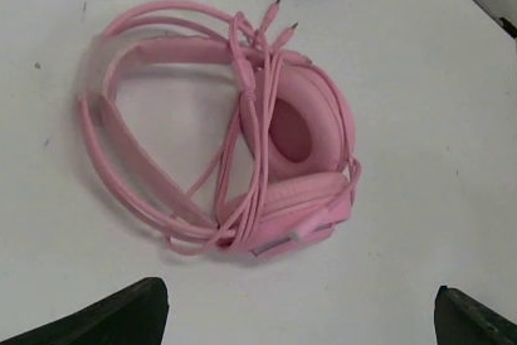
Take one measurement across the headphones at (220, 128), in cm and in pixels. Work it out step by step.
Actual size ~ 19.4 cm
Opposite edges: (81, 128), (354, 128)
Apparent size = 354 - 81 = 273 px
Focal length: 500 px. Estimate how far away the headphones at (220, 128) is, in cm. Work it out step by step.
Depth = focal length * actual size / apparent size = 500 * 19.4 / 273 = 35.5 cm
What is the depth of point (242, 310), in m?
0.411
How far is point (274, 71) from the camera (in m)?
0.370
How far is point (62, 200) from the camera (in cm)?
32.0
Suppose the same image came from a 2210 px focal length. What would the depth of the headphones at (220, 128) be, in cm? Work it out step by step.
Depth = focal length * actual size / apparent size = 2210 * 19.4 / 273 = 157.0 cm
